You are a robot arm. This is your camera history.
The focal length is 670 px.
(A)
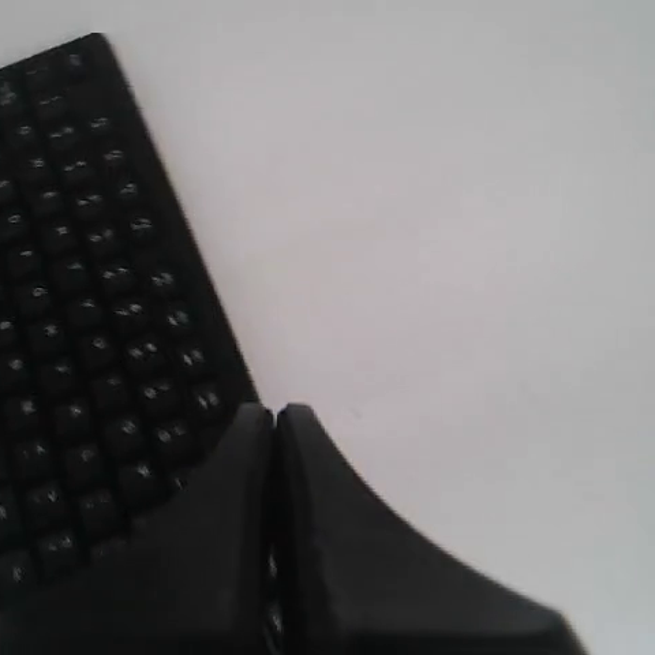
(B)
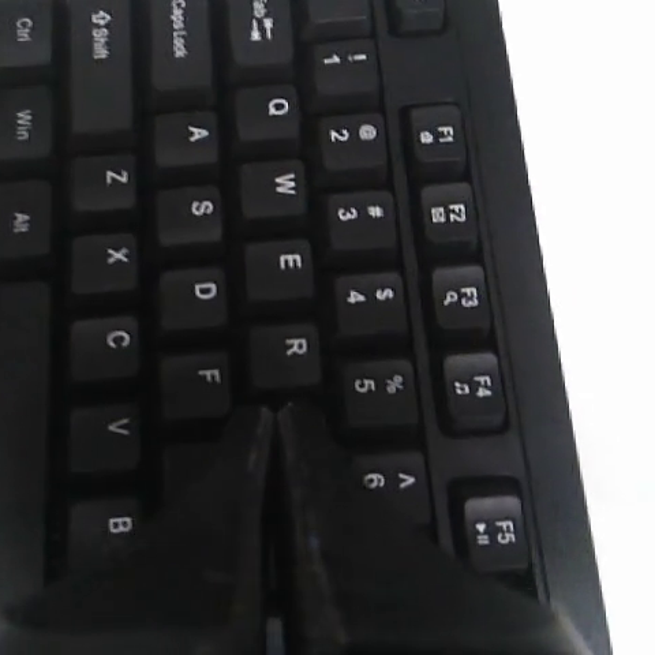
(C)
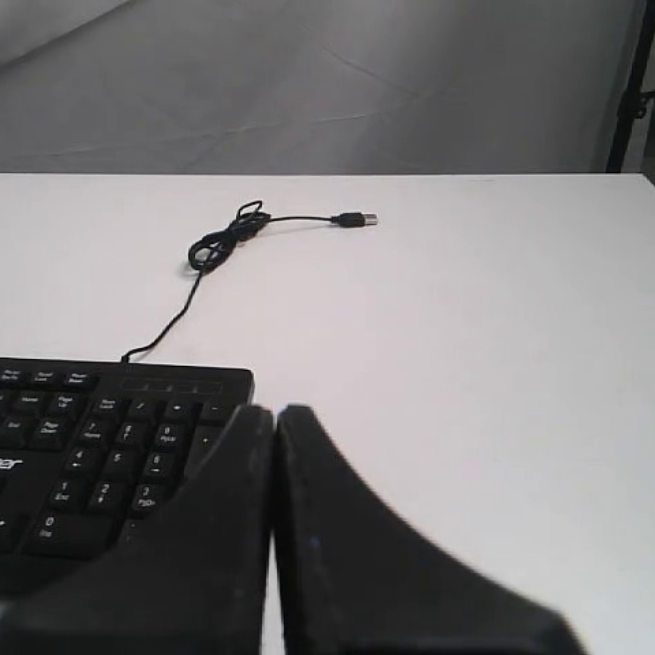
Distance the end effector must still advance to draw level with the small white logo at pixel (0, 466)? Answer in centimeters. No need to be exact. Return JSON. {"answer_cm": 16}
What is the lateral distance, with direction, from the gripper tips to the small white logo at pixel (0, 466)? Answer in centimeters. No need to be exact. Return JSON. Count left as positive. {"left_cm": 12}
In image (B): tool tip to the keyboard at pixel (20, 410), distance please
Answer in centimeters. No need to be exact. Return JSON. {"answer_cm": 6}
